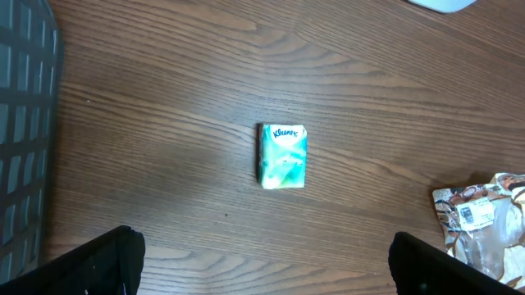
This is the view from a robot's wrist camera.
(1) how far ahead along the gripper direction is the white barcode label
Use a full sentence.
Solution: In the gripper's forward direction, the gap from the tips to the white barcode label measures 230mm.
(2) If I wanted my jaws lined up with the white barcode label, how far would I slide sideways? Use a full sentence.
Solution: Taken left-right from the claw, the white barcode label is located 304mm right.
